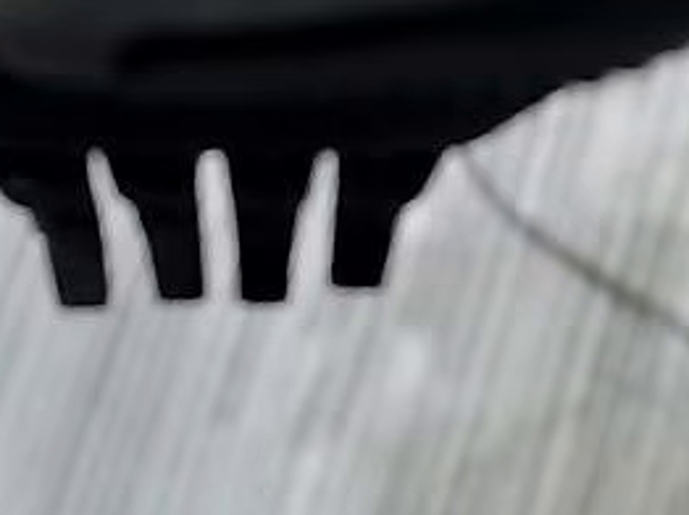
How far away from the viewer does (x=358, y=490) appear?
23.70 inches

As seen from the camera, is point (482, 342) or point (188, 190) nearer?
point (188, 190)

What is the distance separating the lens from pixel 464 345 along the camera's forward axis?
1.979 feet

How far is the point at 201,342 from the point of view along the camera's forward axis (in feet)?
2.140

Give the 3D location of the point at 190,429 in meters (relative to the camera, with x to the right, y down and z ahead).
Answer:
(-0.128, 0.143, 0.640)

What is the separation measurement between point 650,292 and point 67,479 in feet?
1.603

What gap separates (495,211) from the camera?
0.612m

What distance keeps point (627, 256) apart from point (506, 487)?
0.185 metres

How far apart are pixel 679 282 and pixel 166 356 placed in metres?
0.393

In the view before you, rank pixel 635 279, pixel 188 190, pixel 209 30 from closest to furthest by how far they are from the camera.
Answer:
1. pixel 209 30
2. pixel 188 190
3. pixel 635 279

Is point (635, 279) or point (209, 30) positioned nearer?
point (209, 30)

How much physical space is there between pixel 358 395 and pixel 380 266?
503 millimetres

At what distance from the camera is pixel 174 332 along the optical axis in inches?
25.96

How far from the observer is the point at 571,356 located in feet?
1.901

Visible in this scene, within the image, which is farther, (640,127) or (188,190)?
(640,127)

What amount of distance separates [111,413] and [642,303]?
0.426 meters

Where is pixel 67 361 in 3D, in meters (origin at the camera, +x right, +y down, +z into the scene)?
(-0.247, 0.092, 0.678)

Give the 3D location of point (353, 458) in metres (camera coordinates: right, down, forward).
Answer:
(0.006, 0.156, 0.608)

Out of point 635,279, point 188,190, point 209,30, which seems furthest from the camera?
point 635,279

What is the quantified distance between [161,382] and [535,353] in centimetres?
30.1

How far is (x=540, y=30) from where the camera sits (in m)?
0.065

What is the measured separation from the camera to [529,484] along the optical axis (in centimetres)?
57.5

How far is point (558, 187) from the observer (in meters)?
0.602
